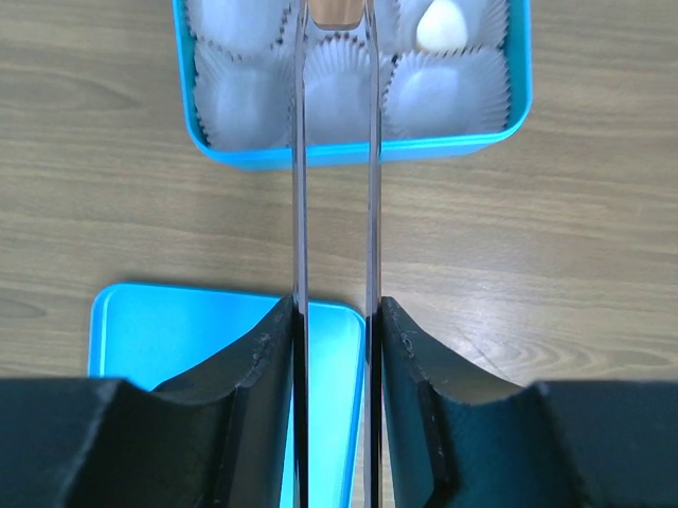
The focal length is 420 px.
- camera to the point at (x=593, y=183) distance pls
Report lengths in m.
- about 0.280 metres
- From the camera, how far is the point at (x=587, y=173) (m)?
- about 0.279 metres
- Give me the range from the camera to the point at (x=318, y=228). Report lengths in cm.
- about 28.0 centimetres
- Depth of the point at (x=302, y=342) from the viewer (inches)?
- about 5.3 inches
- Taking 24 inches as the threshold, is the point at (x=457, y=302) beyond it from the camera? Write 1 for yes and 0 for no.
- 0
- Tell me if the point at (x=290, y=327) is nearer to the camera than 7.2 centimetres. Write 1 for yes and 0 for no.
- 0
